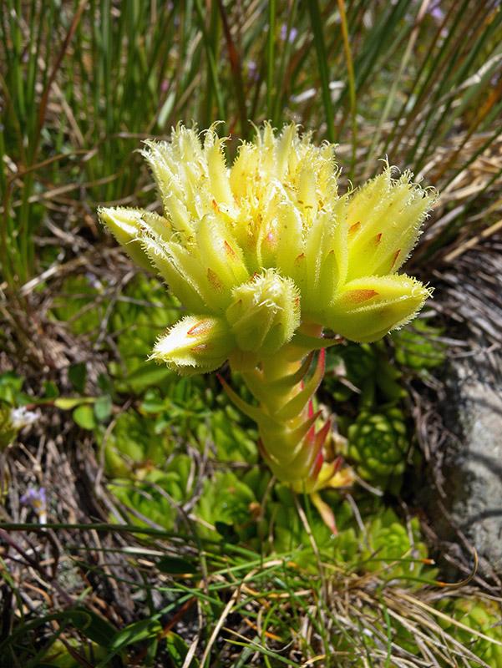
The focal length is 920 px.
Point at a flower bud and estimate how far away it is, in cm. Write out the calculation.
Position in the image: (384, 224)
Opposite edges: (358, 277), (409, 172)
Span in the image = sqrt((409 - 358)^2 + (277 - 172)^2) = 117 px
Physical span: about 2.6 cm
Distance from the camera = focal length * physical span / span in the image = 920 * 2.6 / 117 = 20.4 cm
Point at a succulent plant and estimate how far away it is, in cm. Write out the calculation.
Position in the image: (273, 271)
Opposite edges: (213, 128), (340, 482)
Span in the image = sqrt((340 - 213)^2 + (482 - 128)^2) = 376 px
Physical span: about 8.4 cm
Distance from the camera = focal length * physical span / span in the image = 920 * 8.4 / 376 = 20.6 cm
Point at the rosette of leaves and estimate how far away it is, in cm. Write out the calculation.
Position in the image: (378, 445)
Opposite edges: (378, 412), (378, 484)
Span in the image = 484 - 412 = 72 px
Physical span: about 2.3 cm
Distance from the camera = focal length * physical span / span in the image = 920 * 2.3 / 72 = 29.4 cm
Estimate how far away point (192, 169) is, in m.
0.21
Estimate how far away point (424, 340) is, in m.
0.30
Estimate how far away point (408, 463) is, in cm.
29.1
